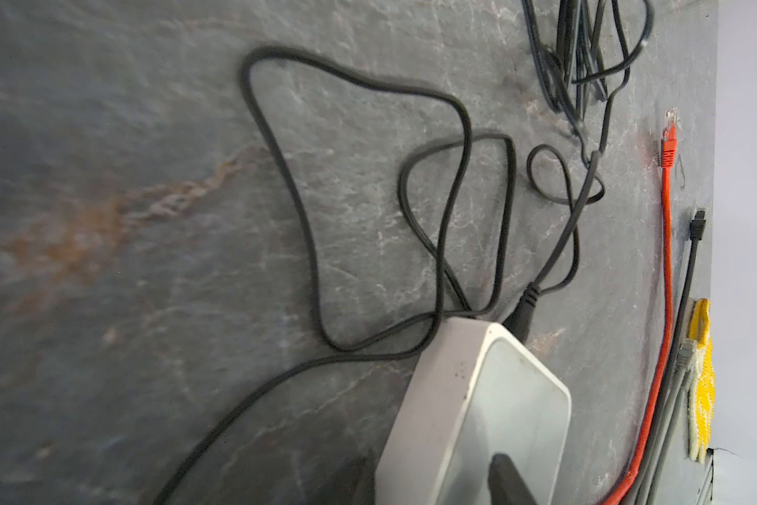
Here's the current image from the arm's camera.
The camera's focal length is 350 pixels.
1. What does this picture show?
A white box-shaped device and several loose cables lie on a grey, marble-patterned surface.
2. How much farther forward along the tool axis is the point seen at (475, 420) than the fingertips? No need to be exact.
1 cm forward.
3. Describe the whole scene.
A grey surface with pale veins and rusty-brown patches fills most of the view, with a looping black cord and a white device with rounded corners on it. More black cables are bundled at the top, while a red cable, dark and grey cables and a yellow-and-white item lie along the right side. A pale area is visible beyond the surface's edge.
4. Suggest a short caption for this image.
Cables and white device on grey surface
